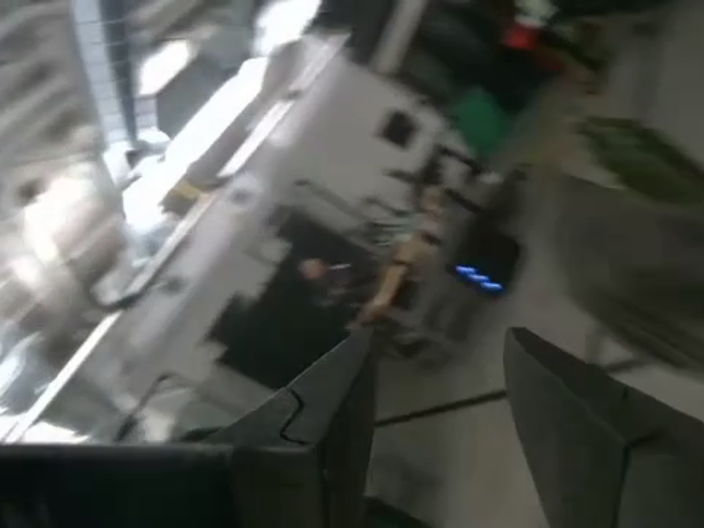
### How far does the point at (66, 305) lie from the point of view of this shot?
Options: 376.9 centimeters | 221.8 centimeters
376.9 centimeters

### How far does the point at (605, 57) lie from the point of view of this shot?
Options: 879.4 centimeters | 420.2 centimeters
420.2 centimeters

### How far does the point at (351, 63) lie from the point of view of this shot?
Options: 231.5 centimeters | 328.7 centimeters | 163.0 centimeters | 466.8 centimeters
466.8 centimeters

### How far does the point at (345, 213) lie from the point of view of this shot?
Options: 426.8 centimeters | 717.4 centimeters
426.8 centimeters

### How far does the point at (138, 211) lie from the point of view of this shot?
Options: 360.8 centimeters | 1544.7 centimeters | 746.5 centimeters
360.8 centimeters

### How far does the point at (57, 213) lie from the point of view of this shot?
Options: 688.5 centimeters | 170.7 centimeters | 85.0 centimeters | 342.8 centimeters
342.8 centimeters

